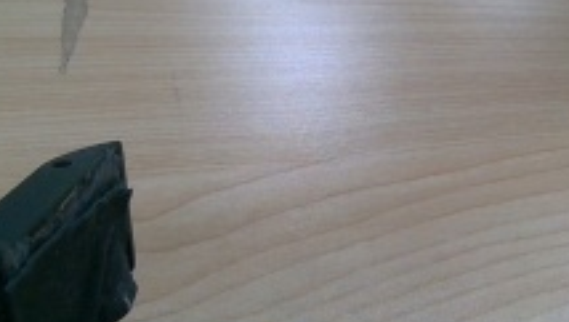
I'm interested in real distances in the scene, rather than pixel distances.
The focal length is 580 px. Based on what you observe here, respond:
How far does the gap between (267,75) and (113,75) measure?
0.051 m

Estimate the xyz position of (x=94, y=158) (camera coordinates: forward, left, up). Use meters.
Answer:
(0.088, 0.028, 0.000)

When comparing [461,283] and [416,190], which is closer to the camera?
[461,283]

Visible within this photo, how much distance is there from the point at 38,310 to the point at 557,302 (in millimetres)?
124

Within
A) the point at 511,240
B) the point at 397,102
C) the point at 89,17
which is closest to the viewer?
the point at 511,240

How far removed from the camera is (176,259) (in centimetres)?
14.4

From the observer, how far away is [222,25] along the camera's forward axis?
0.222 m

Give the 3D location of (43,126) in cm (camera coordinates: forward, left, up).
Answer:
(17.4, 7.1, 1.0)

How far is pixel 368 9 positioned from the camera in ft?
0.790

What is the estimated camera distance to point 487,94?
205 mm

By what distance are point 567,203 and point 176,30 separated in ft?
0.481

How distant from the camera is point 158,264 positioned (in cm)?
14.2

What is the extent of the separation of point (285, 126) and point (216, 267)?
2.25 inches

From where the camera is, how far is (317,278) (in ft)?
0.469

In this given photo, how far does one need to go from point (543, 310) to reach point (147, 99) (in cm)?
13.1

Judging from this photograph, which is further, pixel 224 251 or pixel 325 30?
pixel 325 30

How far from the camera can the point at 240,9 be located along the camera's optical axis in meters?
0.231

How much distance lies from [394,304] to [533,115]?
99mm

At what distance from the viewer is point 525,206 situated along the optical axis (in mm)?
166

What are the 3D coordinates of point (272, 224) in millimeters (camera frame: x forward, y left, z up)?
(154, 3, -17)

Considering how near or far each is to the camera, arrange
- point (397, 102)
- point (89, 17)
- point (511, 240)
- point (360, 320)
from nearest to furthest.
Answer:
point (360, 320)
point (511, 240)
point (397, 102)
point (89, 17)

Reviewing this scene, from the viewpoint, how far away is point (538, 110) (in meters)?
0.201
